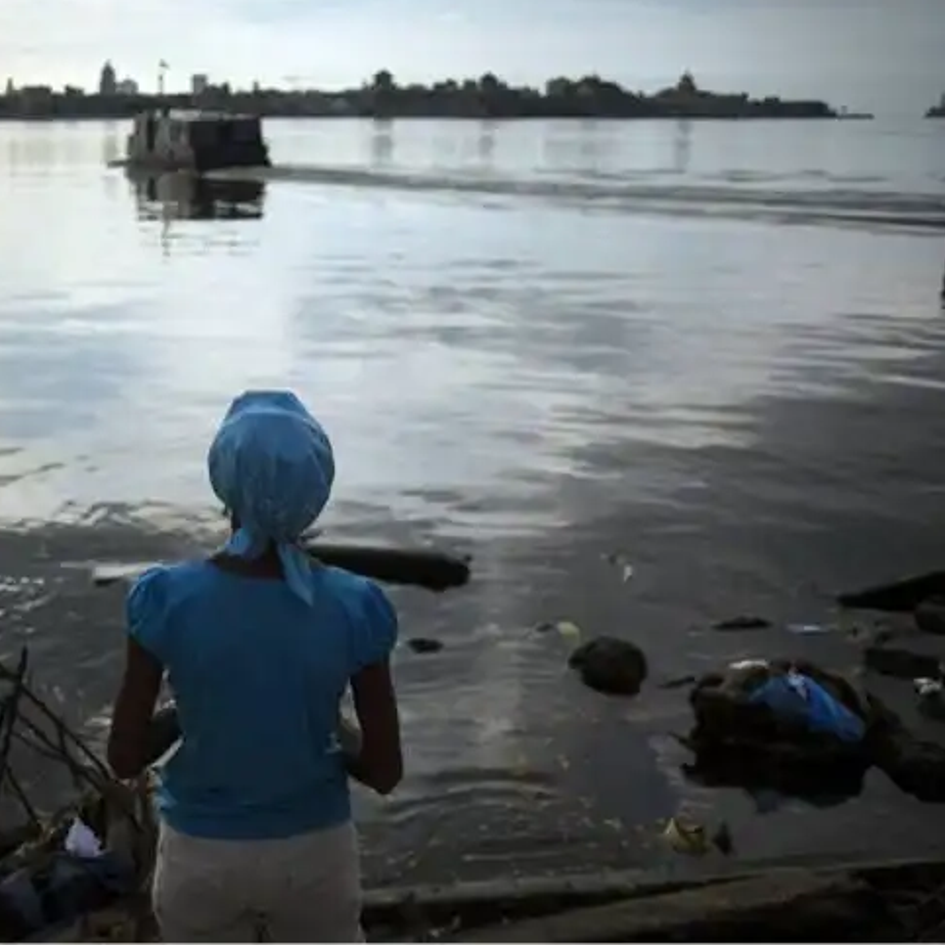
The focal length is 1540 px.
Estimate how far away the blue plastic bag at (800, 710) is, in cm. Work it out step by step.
Edge pixels: (754, 689), (865, 733)
Real size ≈ 33.2 cm
Size in pixels = √((865 - 754)² + (733 - 689)²) = 119 px
Depth = focal length × real size / size in pixels = 1540 × 33.2 / 119 = 429.6 cm
